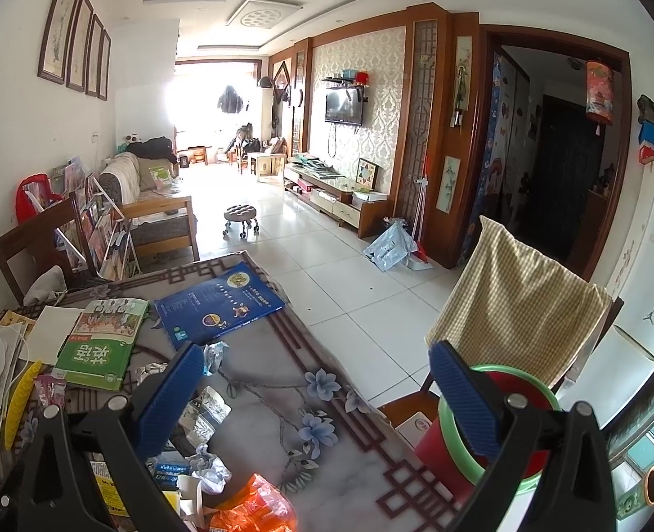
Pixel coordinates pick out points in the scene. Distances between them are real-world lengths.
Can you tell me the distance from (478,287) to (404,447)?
454 mm

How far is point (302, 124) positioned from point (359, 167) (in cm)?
141.0

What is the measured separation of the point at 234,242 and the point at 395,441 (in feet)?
7.781

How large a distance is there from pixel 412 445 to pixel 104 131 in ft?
11.060

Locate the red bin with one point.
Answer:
[541, 396]

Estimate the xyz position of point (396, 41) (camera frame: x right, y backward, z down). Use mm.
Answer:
(720, -2026, -2232)

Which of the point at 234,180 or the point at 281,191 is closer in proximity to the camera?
the point at 281,191

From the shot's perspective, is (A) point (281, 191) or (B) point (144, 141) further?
(A) point (281, 191)

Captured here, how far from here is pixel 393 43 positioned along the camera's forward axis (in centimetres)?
207.1

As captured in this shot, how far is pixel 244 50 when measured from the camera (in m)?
3.599

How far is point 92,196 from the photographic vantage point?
122.7cm

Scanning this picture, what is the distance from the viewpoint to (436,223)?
2.324 m

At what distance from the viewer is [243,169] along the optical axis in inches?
180.98

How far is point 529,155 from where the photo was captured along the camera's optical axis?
2564 millimetres

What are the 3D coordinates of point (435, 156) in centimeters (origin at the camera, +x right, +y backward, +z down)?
(91.7, -207.9, -91.7)

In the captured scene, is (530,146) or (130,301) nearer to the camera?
(130,301)

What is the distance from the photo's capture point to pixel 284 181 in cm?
404.6

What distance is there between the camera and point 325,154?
3.579 meters
